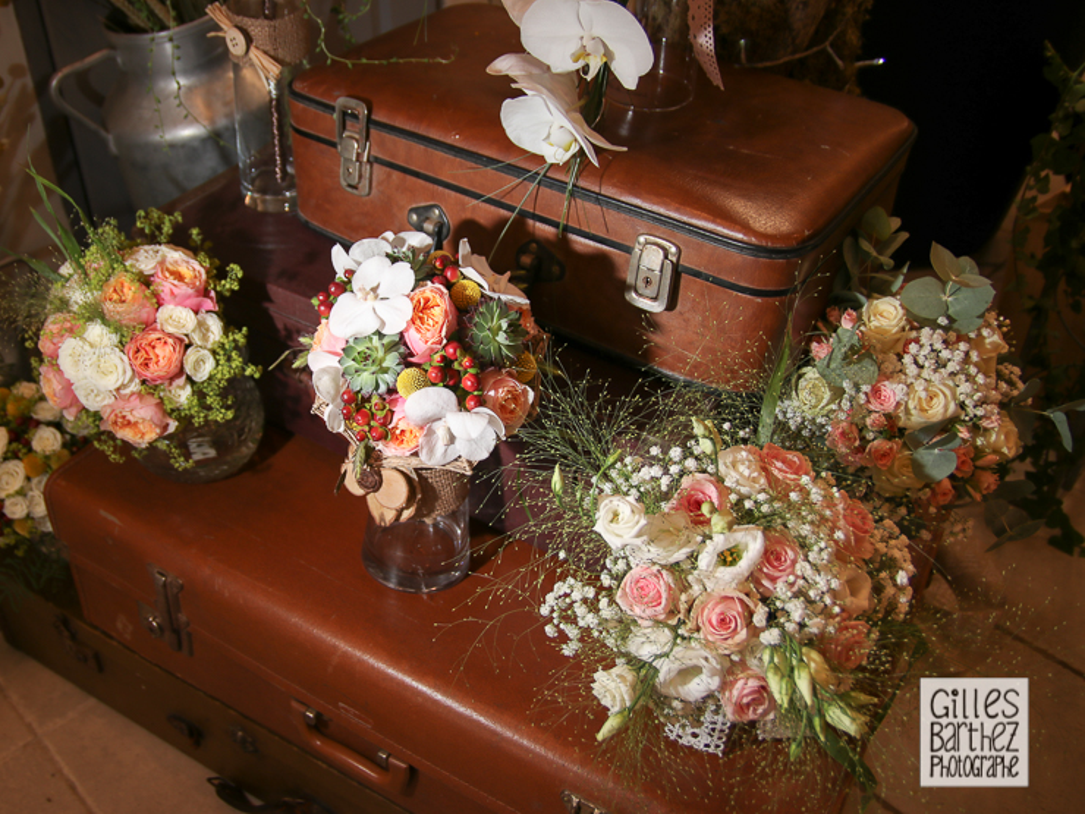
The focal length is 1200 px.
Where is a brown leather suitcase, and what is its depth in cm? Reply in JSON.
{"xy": [629, 216], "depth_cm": 94.7}
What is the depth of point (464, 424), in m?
0.86
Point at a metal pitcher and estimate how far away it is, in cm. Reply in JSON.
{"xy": [163, 109], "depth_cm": 134.2}
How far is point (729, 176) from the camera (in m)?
0.94
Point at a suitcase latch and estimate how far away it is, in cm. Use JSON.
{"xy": [352, 144], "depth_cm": 106.7}
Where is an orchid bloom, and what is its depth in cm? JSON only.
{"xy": [546, 112], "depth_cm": 91.8}
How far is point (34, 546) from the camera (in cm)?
124.6
